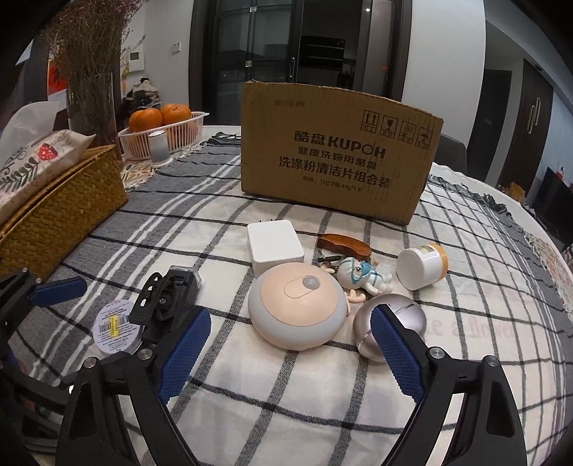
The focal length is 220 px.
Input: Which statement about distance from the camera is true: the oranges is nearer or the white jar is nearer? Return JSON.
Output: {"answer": "the white jar is nearer"}
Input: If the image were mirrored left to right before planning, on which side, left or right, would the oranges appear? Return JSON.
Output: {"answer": "right"}
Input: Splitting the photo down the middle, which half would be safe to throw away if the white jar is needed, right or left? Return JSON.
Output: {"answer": "left"}
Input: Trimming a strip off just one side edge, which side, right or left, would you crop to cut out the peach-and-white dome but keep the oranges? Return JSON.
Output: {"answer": "right"}
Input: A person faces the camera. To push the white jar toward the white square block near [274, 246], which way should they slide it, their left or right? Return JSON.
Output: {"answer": "right"}
